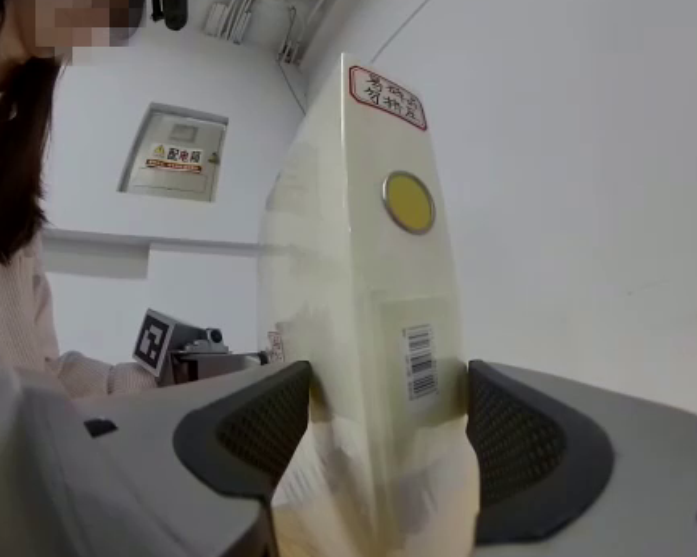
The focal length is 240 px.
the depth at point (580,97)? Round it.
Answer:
9 inches.
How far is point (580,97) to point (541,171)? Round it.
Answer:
7 inches.
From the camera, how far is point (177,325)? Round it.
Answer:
11 inches.
